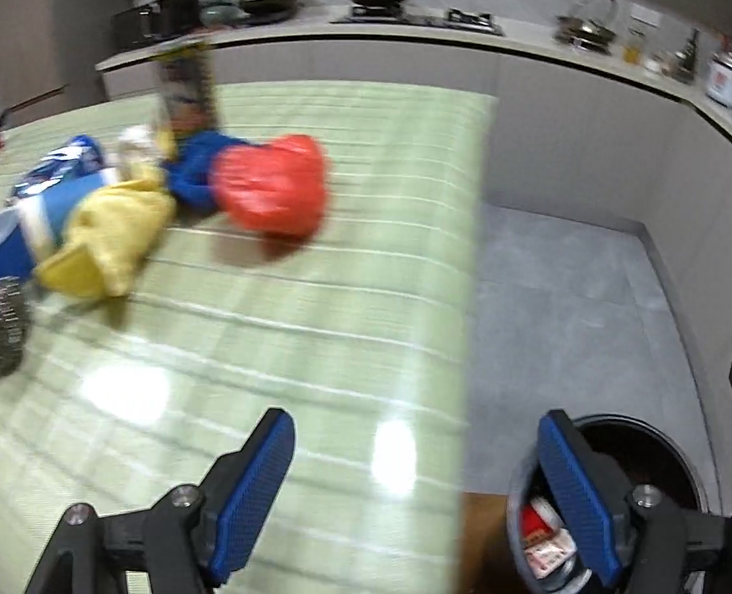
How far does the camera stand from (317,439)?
6.70 inches

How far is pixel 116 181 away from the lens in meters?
0.261

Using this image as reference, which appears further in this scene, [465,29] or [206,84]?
[465,29]

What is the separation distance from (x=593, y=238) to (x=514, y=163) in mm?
529

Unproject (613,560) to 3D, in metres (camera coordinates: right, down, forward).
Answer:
(0.046, 0.051, 0.054)

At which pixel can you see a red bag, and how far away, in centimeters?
(273, 185), 24.1 centimeters

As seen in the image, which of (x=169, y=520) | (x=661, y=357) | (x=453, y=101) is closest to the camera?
(x=169, y=520)

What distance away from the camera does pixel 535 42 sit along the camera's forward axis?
1303mm

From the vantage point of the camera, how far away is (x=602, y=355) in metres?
1.221

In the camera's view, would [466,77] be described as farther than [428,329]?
Yes

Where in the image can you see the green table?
(292, 323)

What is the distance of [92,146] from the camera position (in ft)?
1.032

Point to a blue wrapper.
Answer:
(59, 169)

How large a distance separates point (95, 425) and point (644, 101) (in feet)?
6.134

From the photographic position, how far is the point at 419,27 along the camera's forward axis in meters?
1.315

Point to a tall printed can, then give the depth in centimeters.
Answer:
(187, 83), 27.1 centimeters

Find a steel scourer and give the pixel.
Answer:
(0,326)

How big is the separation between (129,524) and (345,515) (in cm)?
9.7

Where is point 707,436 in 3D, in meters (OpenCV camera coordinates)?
(1.155, 0.475, 0.939)

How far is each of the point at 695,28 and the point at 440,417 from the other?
7.231ft

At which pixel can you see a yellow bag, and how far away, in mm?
(108, 238), 207 mm

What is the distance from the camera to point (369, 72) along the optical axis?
148.6 cm

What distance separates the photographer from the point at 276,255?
258 mm
